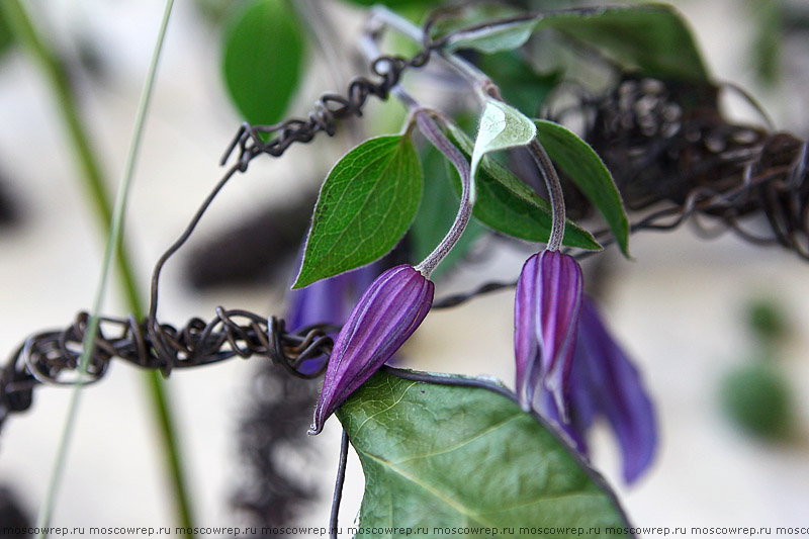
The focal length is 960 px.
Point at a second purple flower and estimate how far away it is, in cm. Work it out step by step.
Position in the image: (546, 327)
Endpoints: (538, 408), (552, 252)
Size in the image = sqrt((552 - 538)^2 + (408 - 252)^2) = 157 px
Physical size: about 3.4 cm
Distance from the camera = focal length * physical size / size in the image = 960 * 3.4 / 157 = 20.8 cm
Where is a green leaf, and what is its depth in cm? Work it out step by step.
Position in the image: (466, 464)
Endpoints: (337, 416), (620, 511)
Size in the image = sqrt((620 - 337)^2 + (511 - 416)^2) = 299 px
Physical size: about 6.5 cm
Distance from the camera = focal length * physical size / size in the image = 960 * 6.5 / 299 = 20.9 cm
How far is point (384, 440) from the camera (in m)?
0.22
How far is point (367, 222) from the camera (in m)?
0.25
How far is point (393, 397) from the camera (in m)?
0.22
